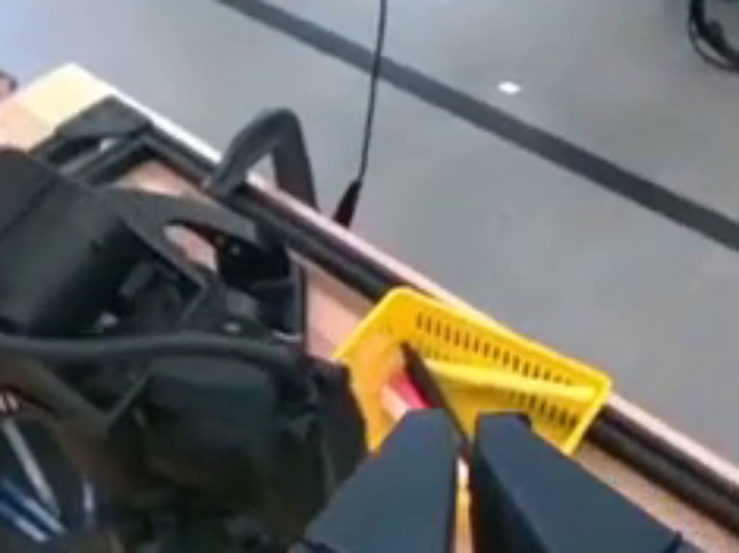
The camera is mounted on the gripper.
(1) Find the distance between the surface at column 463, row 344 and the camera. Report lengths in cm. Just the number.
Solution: 64.0
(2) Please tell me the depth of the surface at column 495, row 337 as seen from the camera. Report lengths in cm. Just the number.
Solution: 62.4
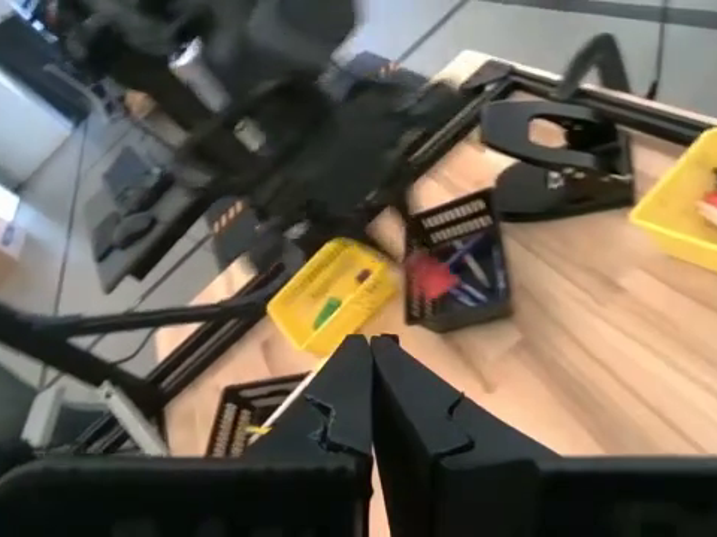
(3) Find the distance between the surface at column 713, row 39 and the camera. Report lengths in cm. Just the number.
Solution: 164.1
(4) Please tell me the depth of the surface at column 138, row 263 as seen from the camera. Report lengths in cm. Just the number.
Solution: 100.6
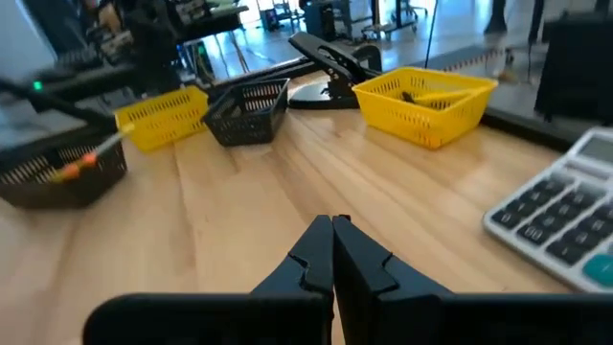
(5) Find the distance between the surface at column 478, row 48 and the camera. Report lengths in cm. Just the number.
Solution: 334.5
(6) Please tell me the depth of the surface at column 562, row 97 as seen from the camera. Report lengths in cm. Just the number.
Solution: 187.0
